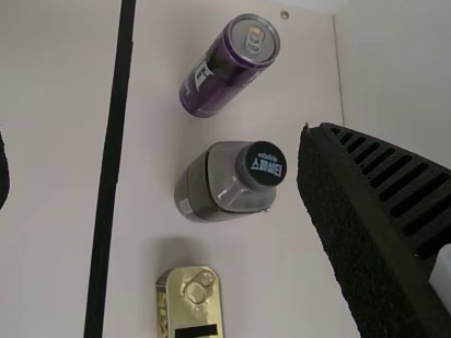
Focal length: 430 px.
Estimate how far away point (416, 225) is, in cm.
7.6
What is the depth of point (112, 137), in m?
0.49
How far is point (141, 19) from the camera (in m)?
0.56
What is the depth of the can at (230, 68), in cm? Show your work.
Actual span ≈ 5.3 cm
Endpoints: (210, 46), (245, 85)
Span in pixels = sqrt((245 - 210)^2 + (85 - 46)^2) = 52 px
Depth = focal length * actual span / span in pixels = 430 * 5.3 / 52 = 43.8 cm
